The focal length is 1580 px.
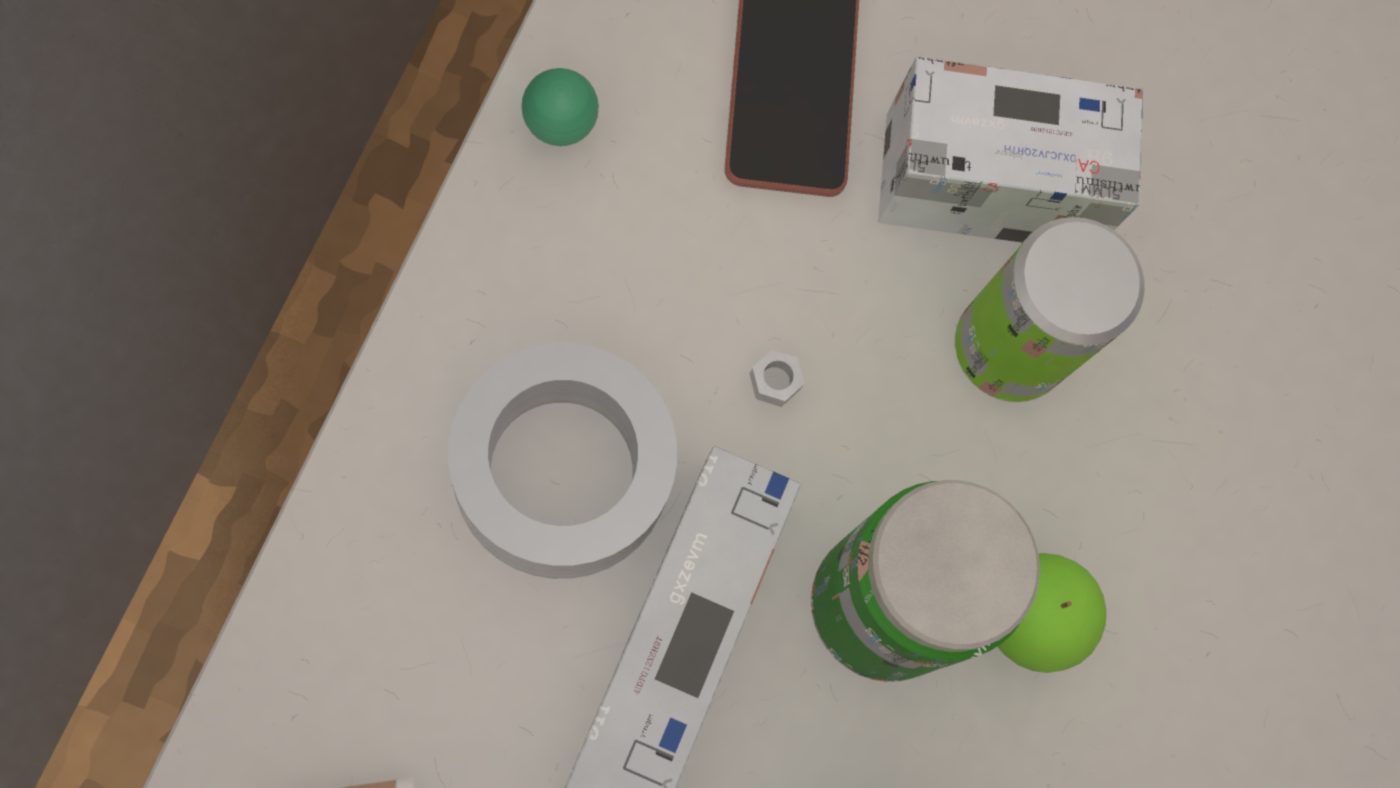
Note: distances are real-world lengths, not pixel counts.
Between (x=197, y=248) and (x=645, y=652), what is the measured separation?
2.405 ft

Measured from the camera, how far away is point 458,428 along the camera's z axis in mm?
799

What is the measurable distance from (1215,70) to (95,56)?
0.703 meters

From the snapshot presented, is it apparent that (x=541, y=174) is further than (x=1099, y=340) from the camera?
Yes

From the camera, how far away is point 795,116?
0.905 m

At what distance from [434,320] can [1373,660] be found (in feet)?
1.793

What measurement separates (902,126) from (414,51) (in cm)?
101.4

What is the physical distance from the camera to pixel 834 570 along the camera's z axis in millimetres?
777

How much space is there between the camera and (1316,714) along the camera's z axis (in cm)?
85.6

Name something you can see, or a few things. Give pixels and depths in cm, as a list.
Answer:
- nut [780,363]: 86.6 cm

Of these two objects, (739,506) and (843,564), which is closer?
(843,564)

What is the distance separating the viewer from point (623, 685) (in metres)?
0.779

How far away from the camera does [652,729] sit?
775 millimetres

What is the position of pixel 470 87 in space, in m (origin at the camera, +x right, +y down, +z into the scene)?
(-0.254, -0.339, 1.748)

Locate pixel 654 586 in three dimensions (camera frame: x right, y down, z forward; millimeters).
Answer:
(-23, 97, 793)

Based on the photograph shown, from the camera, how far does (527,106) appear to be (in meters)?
0.864

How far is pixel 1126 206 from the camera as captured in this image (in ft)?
2.764

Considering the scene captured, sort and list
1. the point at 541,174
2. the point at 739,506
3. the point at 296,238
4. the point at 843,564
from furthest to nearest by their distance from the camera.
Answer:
1. the point at 296,238
2. the point at 541,174
3. the point at 739,506
4. the point at 843,564
